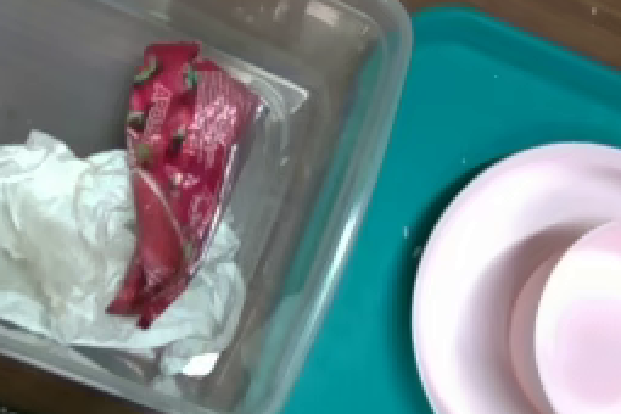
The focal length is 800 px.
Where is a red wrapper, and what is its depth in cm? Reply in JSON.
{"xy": [191, 103], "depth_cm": 35.9}
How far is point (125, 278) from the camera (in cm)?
34.7
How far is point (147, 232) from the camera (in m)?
0.347
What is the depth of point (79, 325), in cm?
34.0
